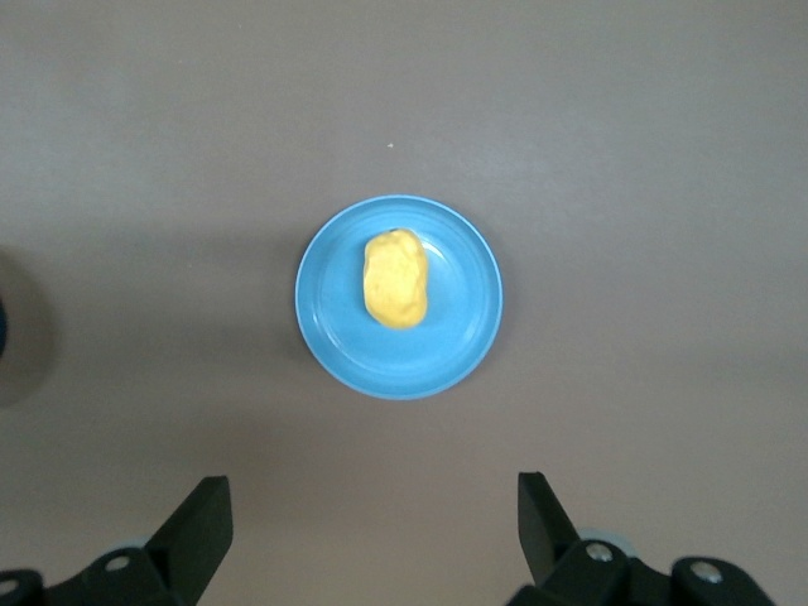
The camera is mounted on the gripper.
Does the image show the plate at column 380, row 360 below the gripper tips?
no
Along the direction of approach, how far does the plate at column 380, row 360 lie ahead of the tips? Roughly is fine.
33 centimetres
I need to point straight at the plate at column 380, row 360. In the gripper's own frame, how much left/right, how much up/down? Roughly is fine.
left 1 centimetre, down 3 centimetres
